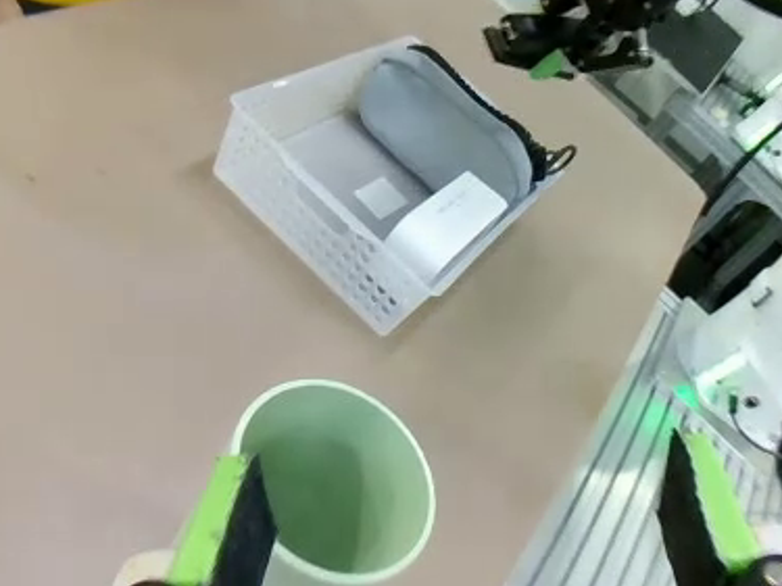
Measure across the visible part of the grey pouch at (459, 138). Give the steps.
True size ≈ 18.5 cm
Endpoints: (370, 76), (531, 189)
Apparent size = √((531 − 370)² + (189 − 76)²) = 197 px
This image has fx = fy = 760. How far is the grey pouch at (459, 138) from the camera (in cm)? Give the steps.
Distance = focal length × true size / apparent size = 760 × 18.5 / 197 = 71.4 cm
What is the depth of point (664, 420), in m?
0.917
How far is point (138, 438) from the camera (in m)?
0.417
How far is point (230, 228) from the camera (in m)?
0.566
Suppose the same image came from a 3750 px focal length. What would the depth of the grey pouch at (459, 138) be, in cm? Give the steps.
Distance = focal length × true size / apparent size = 3750 × 18.5 / 197 = 352.2 cm
